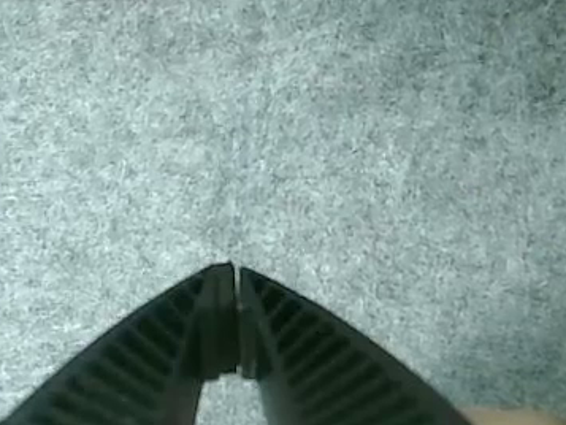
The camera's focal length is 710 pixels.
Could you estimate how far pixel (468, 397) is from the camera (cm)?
23.8 centimeters
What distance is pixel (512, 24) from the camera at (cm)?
20.1 centimeters
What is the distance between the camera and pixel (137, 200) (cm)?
22.4 centimeters
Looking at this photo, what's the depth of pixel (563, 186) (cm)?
21.6 centimeters
